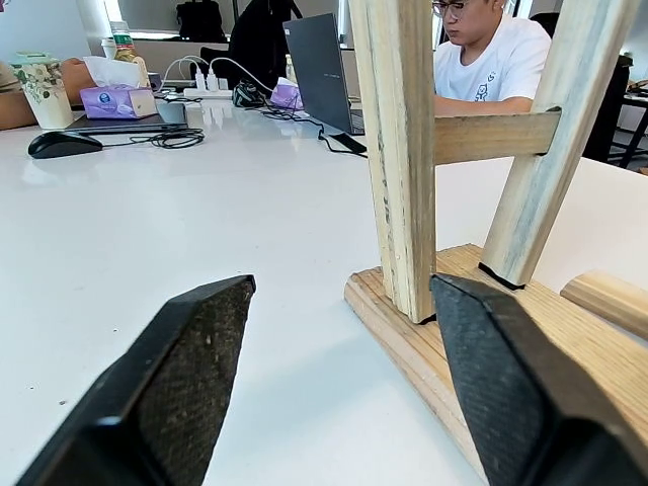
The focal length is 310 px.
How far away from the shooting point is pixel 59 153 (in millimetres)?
528

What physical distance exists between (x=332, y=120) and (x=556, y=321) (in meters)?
0.74

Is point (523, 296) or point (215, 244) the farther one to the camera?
point (215, 244)

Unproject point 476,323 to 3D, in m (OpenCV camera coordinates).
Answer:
(0.033, 0.014, 0.071)

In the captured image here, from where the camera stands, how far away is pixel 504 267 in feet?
0.74

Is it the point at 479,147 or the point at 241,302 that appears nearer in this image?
the point at 241,302

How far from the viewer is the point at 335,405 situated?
0.559 feet

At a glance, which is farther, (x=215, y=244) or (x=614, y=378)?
(x=215, y=244)

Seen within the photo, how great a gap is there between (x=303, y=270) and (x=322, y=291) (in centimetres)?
3.4

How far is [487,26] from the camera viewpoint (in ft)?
2.91

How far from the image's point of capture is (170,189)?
16.92 inches

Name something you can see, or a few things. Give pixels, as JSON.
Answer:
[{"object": "board", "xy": [552, 332]}]

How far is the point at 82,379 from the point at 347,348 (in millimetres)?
158

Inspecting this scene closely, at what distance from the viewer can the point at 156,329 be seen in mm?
63

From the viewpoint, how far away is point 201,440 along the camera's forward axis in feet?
0.22

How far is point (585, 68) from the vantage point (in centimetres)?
16.6

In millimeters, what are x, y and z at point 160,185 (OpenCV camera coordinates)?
(-247, -111, 440)
